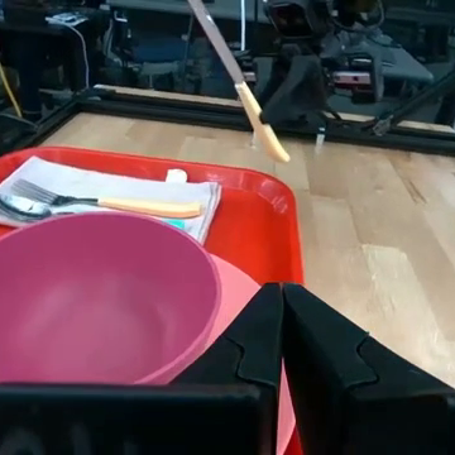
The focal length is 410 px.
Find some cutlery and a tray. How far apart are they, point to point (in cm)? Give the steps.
Cutlery: at (24, 188), depth ≈ 45.4 cm
Tray: at (254, 228), depth ≈ 45.5 cm
Difference across the image ≈ 26.0 cm
Depth difference = 45.5 − 45.4 = 0.1 cm
Distance = √(difference across the image² + depth difference²) = √(26.0² + 0.1²) = 26.0 cm
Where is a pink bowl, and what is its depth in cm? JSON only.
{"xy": [80, 303], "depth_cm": 28.8}
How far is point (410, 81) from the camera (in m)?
0.95
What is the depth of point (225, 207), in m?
0.49
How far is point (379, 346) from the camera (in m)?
0.07
